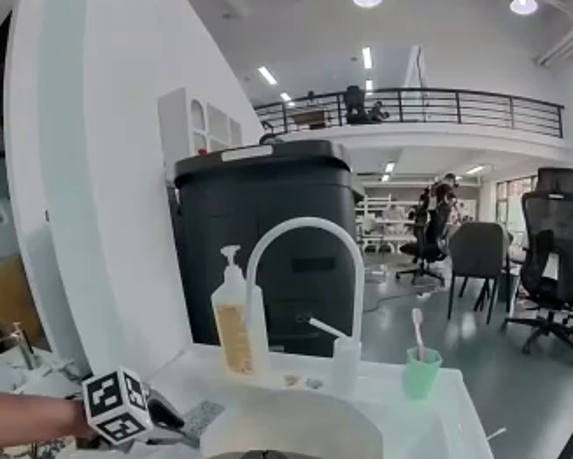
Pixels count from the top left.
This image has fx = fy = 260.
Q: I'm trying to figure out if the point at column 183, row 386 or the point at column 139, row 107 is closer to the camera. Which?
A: point at column 183, row 386
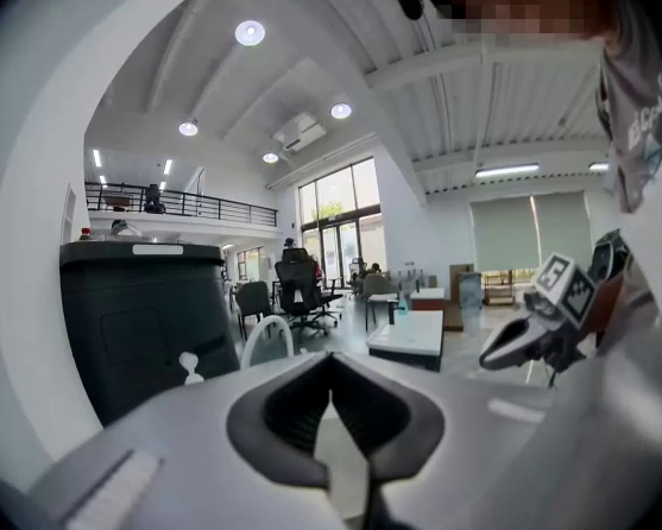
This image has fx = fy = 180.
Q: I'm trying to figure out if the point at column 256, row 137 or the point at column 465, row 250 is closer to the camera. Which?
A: point at column 465, row 250
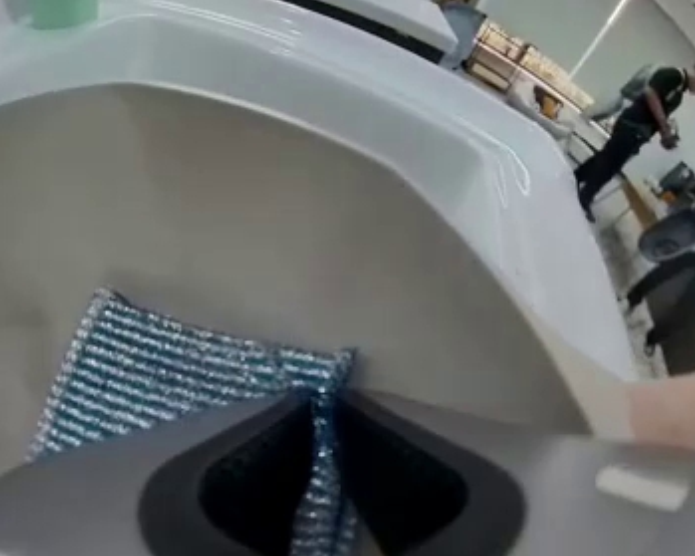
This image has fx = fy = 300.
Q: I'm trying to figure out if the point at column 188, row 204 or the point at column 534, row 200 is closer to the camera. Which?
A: point at column 188, row 204
